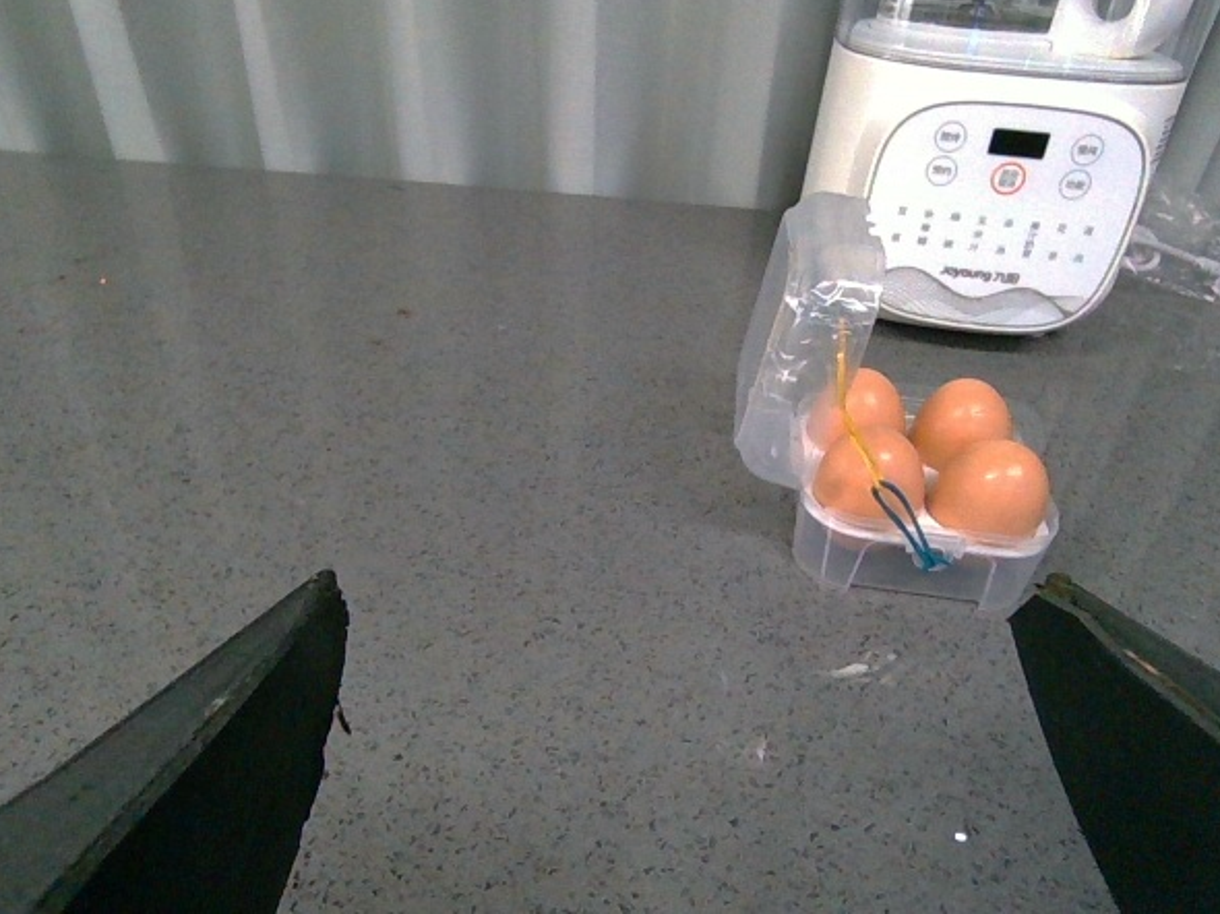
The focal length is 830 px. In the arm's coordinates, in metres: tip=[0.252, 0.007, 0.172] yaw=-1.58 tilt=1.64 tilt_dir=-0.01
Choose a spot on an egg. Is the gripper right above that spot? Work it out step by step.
Egg: pixel (991, 491)
Where the gripper would land: below the picture
Offset right in the picture ≈ 0.137 m
Offset up in the picture ≈ 0.184 m
Picture right, in the arm's axes = (cos(yaw), sin(yaw)) = (cos(-1.58), sin(-1.58)) = (-0.009, -1.000)
Picture up, in the arm's axes = (-sin(yaw), cos(yaw)) = (1.000, -0.009)
Move = offset right × picture right + offset up × picture up = 0.137 × (-0.009, -1.000) + 0.184 × (1.000, -0.009) = (0.183, -0.139) m
New position = tip + move = (0.252, 0.007) + (0.183, -0.139) = (0.435, -0.132) m
Distance to move = √(0.183² + (-0.139)²) = 0.230 m
Lined up (within 0.02 m)? 0.230 ≥ 0.02, so no
